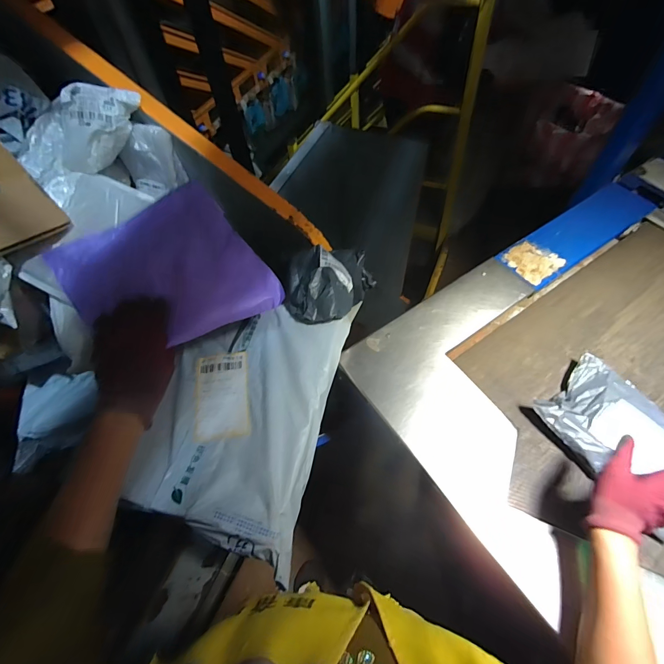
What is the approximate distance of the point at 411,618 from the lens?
0.328 meters

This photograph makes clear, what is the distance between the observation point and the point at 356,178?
57.21 inches

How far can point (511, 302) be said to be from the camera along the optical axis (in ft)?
2.185

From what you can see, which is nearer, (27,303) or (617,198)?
(27,303)

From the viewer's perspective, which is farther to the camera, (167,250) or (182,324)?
(167,250)

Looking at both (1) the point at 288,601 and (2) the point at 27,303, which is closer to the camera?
(1) the point at 288,601

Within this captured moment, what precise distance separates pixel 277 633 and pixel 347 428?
0.535 metres

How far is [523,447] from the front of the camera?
56.2 centimetres

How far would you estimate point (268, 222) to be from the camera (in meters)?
0.655

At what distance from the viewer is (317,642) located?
0.956 feet

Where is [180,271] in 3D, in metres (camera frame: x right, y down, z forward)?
(-0.210, -0.084, 0.503)

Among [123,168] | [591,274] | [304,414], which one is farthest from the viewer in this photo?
[591,274]

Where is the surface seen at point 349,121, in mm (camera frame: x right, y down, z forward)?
(117, -1369, 2355)

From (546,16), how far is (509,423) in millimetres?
1588

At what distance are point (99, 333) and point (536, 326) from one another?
2.331 feet

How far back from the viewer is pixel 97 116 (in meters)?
0.551

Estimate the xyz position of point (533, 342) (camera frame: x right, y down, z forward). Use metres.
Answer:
(0.367, 0.019, 0.661)

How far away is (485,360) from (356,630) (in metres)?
0.471

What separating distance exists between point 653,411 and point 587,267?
334mm

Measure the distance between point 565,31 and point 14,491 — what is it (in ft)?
7.029

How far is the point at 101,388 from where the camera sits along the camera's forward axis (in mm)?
432

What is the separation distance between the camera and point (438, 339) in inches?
24.98

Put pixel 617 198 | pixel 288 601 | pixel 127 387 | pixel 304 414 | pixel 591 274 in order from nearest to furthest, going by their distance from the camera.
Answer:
1. pixel 288 601
2. pixel 127 387
3. pixel 304 414
4. pixel 591 274
5. pixel 617 198
